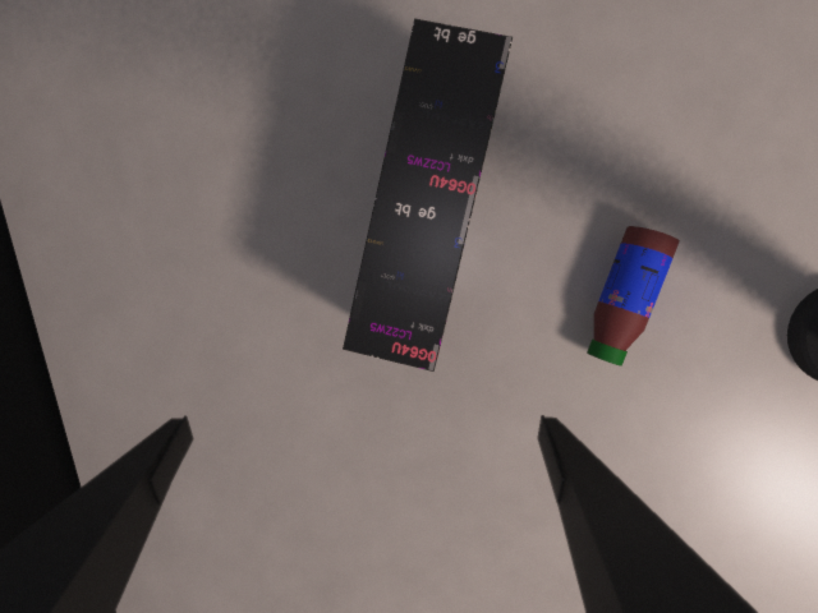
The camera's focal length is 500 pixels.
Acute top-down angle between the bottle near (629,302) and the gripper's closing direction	71 deg
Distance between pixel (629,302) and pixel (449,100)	0.214 metres
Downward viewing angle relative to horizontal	83 deg
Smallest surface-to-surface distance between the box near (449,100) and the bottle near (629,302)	0.121 metres
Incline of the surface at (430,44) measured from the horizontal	0 deg
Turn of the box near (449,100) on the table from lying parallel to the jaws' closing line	77 deg
